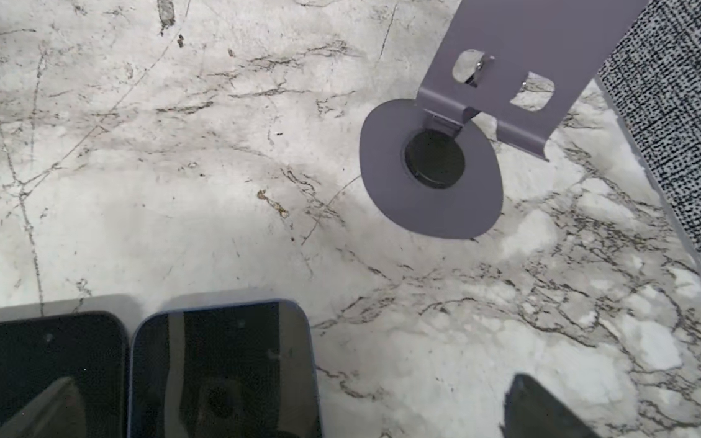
Prompt: camera to point (153, 407) distance pls
I need it in centimeters. Just the number.
Response: 15.2

Prompt: Q: distance between point (683, 152) and point (153, 407)? I need it in centimeters. Just the number.
Response: 37.8

Prompt: How far is point (659, 308) from where the picture was taken? I need it in centimeters. Just the number.
Response: 24.7

Prompt: In terms of distance to the camera, which is greater: point (203, 174) or point (683, 152)?
Response: point (683, 152)

Prompt: Need depth of point (155, 419) from the camera. I need it in centimeters. Just the number.
Response: 15.1

